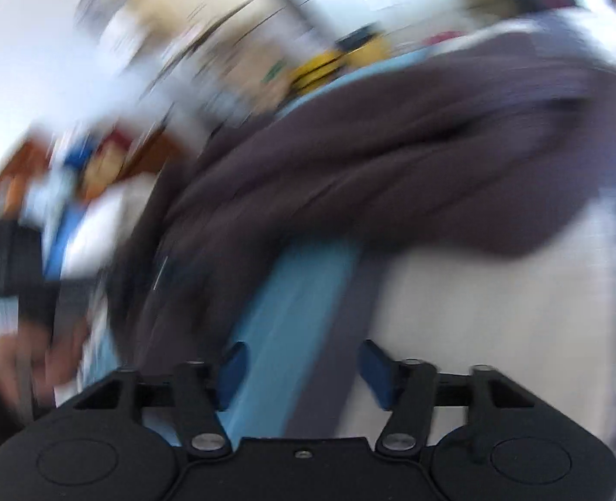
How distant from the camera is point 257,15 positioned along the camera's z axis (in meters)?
1.46

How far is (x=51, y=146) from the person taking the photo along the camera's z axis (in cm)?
114.3

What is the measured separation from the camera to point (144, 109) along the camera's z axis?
160.9cm

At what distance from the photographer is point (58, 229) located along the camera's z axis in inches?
26.45

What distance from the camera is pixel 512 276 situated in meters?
0.12

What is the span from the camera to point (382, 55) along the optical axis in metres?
1.18

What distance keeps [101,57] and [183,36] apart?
0.76 m

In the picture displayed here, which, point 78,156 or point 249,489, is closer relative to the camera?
point 249,489

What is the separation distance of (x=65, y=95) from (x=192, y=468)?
1.92 metres

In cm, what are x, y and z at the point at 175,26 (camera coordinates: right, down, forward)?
(-81.0, -143.1, 154.9)

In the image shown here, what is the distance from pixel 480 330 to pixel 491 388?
0.175 feet

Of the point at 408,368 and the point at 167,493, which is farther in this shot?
the point at 408,368

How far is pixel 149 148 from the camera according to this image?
1.23 metres

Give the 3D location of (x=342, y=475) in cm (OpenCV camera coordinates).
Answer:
(0.6, 3.9, 4.7)

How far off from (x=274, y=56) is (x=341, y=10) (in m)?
0.43

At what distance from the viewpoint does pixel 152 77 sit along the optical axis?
65.33 inches

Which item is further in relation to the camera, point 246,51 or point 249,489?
point 246,51
